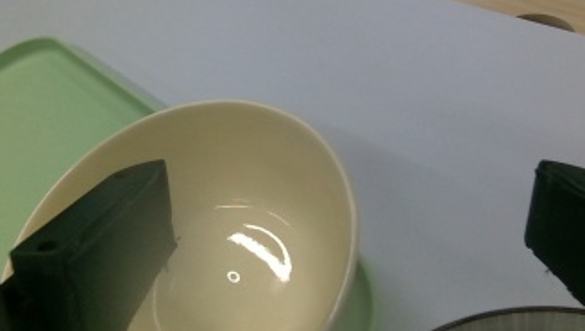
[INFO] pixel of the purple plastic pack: no purple plastic pack in this image
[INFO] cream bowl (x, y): (x=231, y=249)
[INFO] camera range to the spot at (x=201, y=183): 8 inches
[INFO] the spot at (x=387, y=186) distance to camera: 8 inches
